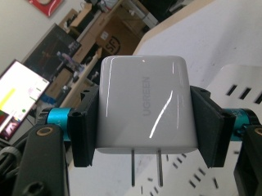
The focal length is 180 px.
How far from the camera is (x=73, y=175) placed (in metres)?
0.40

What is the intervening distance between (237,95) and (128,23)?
8.808ft

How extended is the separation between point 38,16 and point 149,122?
3.40m

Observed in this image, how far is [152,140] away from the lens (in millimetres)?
71

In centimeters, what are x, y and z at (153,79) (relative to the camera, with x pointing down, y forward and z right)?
(-0.8, 8.0, 1.0)

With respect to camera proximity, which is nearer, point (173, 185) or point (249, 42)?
point (173, 185)

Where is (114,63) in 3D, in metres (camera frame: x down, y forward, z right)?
(-0.016, 0.084, -0.008)

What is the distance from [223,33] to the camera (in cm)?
27.8

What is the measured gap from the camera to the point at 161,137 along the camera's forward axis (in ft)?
0.23

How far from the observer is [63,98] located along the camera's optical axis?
149.1cm

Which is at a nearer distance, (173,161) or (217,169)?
(217,169)

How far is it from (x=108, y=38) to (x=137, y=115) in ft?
8.32

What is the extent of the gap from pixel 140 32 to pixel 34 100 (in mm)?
1833

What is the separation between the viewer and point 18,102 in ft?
4.84

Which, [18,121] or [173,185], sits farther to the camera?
[18,121]

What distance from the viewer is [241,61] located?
8.56 inches

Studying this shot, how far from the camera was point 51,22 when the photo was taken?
2910mm

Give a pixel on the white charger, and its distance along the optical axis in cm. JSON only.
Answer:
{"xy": [144, 106], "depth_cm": 7.5}
